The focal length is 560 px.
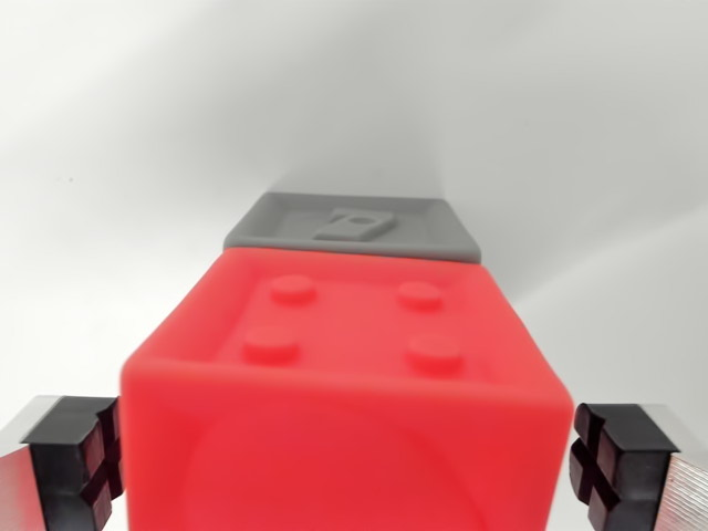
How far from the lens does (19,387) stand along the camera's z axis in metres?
0.19

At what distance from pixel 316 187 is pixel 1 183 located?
3.64 inches

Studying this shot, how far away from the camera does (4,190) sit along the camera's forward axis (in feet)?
0.55

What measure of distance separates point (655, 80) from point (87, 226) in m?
0.17

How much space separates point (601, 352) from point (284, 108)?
123mm

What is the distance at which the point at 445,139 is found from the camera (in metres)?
0.16

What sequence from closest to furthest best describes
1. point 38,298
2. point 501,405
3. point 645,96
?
point 501,405, point 645,96, point 38,298

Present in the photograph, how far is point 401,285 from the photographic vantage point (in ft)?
0.34

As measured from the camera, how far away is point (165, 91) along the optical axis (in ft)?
0.52

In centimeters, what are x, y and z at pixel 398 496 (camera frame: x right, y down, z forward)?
(0.5, 3.0, 7.3)

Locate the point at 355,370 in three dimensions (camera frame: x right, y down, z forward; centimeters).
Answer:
(-0.1, 1.3, 7.3)

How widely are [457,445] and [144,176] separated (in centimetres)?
13.0

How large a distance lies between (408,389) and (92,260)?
0.449ft

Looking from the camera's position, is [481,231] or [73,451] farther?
[481,231]

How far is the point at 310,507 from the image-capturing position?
7.3cm

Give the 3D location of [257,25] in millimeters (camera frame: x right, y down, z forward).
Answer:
(-28, -65, 152)

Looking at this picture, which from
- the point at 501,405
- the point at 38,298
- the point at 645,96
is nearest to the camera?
the point at 501,405

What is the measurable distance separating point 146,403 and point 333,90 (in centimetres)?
11.4

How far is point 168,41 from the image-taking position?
153mm

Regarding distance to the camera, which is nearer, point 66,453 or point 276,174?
point 66,453

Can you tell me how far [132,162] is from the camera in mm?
163

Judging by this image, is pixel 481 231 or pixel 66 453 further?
pixel 481 231

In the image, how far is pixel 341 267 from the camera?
109mm
